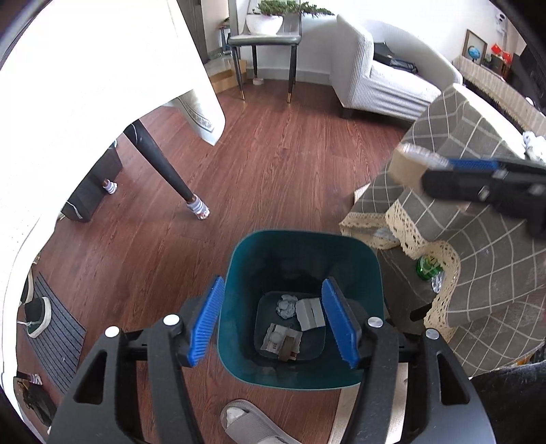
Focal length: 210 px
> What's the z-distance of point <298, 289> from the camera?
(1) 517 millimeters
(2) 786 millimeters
1
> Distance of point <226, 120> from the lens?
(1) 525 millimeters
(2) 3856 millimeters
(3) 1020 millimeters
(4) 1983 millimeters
3
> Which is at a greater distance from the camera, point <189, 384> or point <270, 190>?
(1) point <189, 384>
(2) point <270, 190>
2
